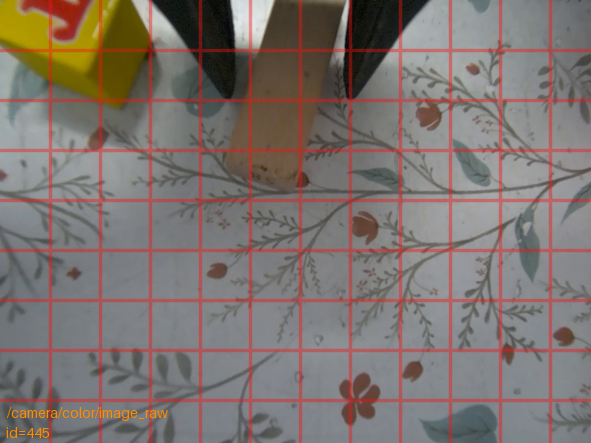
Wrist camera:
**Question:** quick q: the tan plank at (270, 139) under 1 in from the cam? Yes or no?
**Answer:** no

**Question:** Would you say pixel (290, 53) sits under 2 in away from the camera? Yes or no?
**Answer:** no

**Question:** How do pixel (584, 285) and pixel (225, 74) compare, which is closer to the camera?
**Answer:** Pixel (225, 74).

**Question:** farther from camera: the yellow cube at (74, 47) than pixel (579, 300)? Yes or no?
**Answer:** no

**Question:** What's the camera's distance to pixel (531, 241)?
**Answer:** The depth is 4.3 in.

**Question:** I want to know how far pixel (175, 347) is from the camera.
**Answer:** Somewhere near 3.4 in.

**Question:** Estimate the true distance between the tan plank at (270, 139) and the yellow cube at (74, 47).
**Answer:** Close to 2.4 in.

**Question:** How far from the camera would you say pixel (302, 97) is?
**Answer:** Maybe 3.4 in.

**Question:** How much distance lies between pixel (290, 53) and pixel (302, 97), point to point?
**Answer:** ~0.6 in

